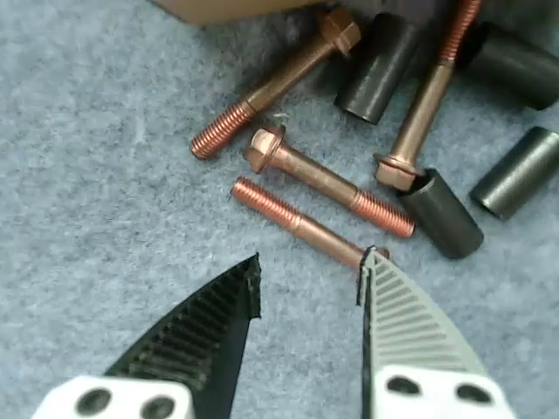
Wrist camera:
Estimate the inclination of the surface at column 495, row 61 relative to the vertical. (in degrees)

75

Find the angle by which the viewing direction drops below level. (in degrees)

73

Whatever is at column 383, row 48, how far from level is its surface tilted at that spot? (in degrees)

15

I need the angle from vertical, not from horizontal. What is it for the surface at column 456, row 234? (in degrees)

90

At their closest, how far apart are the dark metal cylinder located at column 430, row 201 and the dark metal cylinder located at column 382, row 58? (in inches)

1.1

